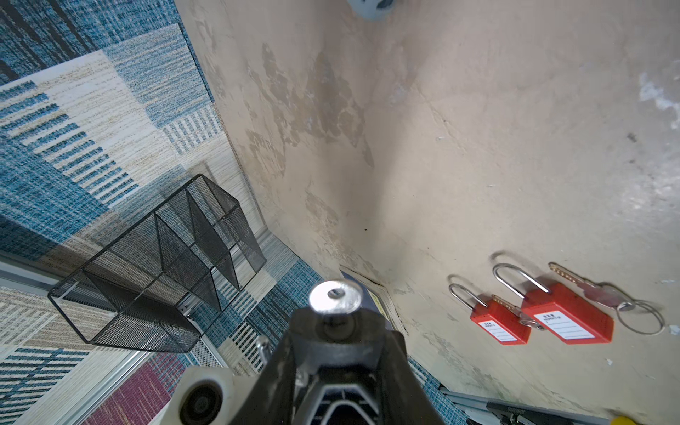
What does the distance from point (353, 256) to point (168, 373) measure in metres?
0.663

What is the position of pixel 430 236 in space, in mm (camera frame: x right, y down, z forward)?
(110, 30, 281)

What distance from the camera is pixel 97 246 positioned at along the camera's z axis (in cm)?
46.4

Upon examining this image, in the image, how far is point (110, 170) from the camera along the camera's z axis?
1.356ft

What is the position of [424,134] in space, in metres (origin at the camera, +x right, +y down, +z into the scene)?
(0.074, -0.059, 0.201)

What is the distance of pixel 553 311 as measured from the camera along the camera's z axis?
0.667 ft

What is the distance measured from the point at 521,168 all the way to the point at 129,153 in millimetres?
563

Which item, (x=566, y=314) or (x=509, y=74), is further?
(x=566, y=314)

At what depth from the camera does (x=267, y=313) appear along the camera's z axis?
0.782 meters

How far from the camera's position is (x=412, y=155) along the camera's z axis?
8.79 inches

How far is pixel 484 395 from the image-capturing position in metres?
0.490

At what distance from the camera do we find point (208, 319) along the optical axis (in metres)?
0.767

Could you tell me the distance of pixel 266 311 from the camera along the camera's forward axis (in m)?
0.785

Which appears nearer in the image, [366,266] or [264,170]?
[366,266]

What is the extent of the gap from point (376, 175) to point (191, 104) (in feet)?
1.313

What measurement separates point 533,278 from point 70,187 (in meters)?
0.629

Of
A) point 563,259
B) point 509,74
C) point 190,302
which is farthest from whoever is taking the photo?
point 190,302
